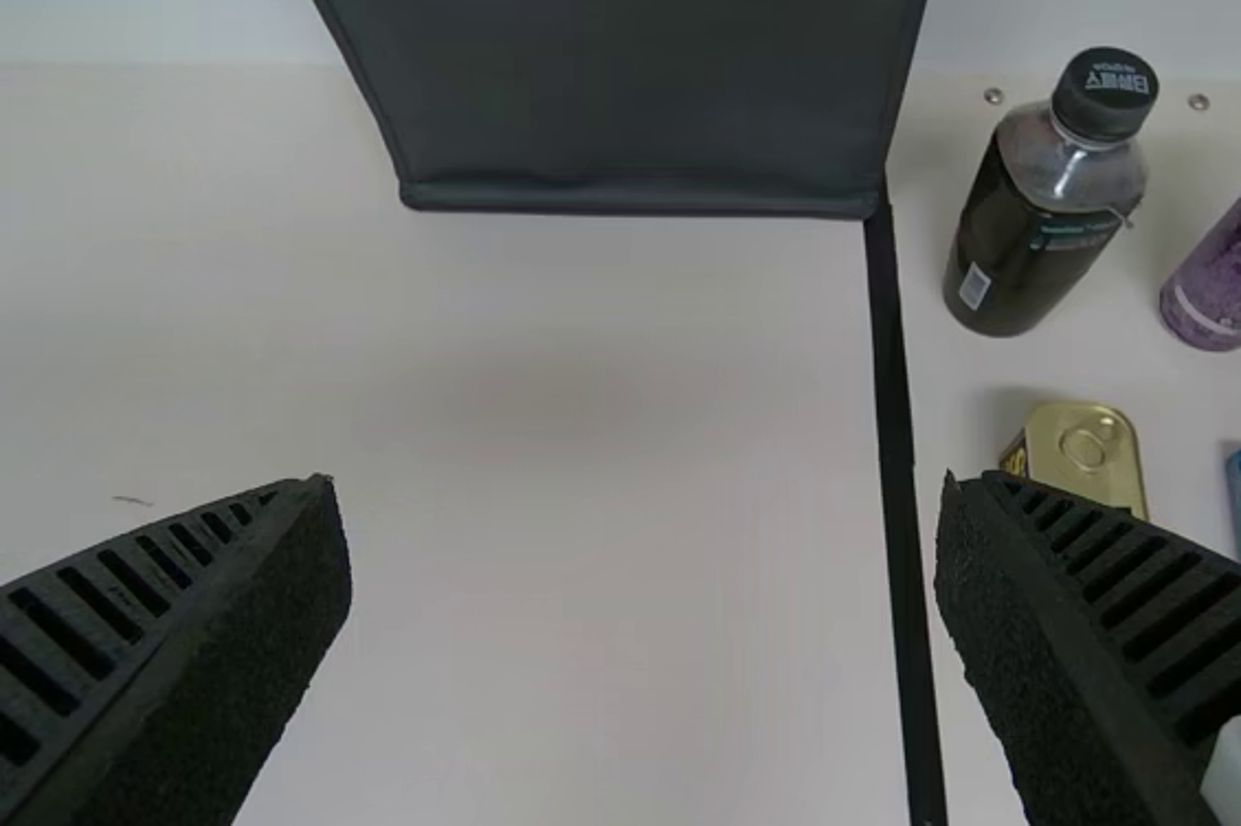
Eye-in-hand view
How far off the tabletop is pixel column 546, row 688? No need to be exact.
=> 0 centimeters.
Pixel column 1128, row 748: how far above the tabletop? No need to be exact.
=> 36 centimeters.
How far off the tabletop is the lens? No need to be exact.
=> 43 centimeters.
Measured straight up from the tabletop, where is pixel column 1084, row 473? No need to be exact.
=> 5 centimeters.
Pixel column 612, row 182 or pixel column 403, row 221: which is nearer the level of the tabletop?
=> Pixel column 403, row 221.
